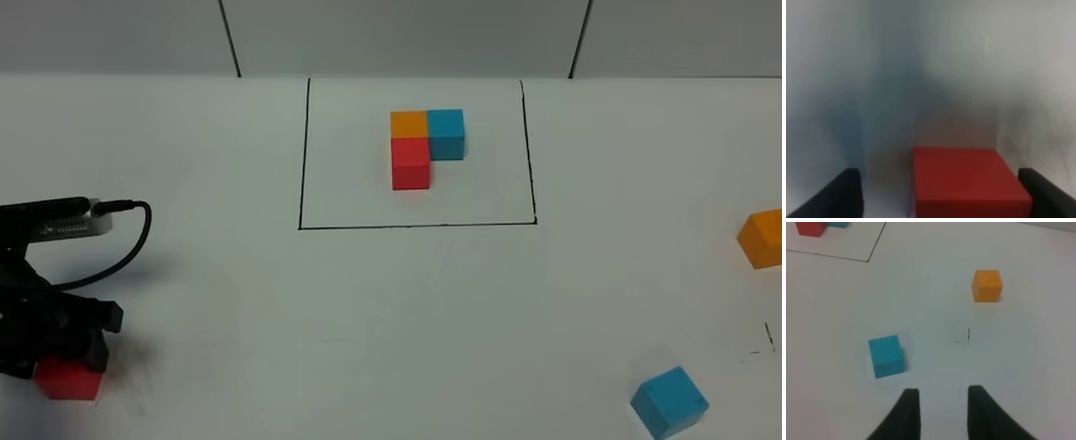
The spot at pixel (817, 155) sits 108 millimetres from the camera.
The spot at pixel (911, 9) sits 94 millimetres from the camera.
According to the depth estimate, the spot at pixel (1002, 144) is 114 millimetres from the camera.
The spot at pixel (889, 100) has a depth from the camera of 103 millimetres.
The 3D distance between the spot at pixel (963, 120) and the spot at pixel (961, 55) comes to 32 millimetres.
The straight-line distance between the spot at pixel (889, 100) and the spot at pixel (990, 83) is 47 millimetres.
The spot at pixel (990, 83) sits 102 millimetres from the camera.
